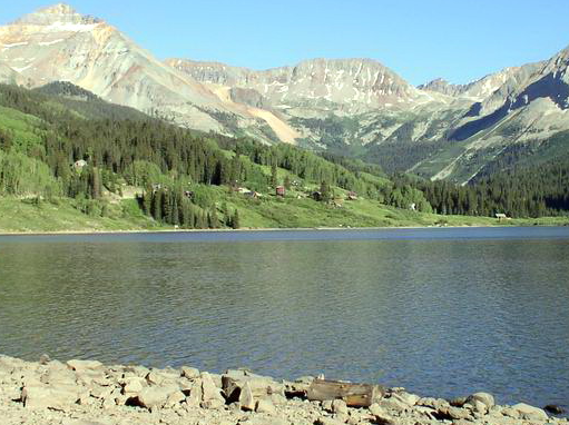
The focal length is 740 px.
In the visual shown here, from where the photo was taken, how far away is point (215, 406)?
28.8 m

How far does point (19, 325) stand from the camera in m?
57.3

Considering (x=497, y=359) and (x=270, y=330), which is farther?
(x=270, y=330)

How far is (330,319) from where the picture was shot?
58077mm

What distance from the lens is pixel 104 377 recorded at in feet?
114

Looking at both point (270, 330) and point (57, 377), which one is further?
point (270, 330)

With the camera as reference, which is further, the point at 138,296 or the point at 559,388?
the point at 138,296

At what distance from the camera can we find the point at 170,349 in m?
47.2

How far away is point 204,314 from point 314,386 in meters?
31.6

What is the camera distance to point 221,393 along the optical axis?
30.2m

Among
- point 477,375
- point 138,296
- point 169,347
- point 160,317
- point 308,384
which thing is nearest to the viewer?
point 308,384

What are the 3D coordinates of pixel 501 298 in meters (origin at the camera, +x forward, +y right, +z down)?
(68.40, 20.56, 8.21)

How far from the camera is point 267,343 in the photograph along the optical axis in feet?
160

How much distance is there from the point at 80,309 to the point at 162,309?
6852 mm

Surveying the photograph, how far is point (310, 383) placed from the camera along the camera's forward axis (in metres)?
32.5

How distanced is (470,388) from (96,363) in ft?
63.0

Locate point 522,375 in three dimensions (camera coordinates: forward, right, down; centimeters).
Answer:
(3774, 1243, 853)

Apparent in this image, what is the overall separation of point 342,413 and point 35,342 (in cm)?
2905

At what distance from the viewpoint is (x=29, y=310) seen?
212ft

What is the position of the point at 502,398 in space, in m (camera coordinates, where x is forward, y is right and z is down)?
(33.23, 10.00, 8.55)

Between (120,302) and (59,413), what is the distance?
42.7 meters

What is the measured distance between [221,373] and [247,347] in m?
7.36

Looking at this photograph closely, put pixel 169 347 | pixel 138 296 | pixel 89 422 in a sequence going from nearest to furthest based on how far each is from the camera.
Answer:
pixel 89 422, pixel 169 347, pixel 138 296
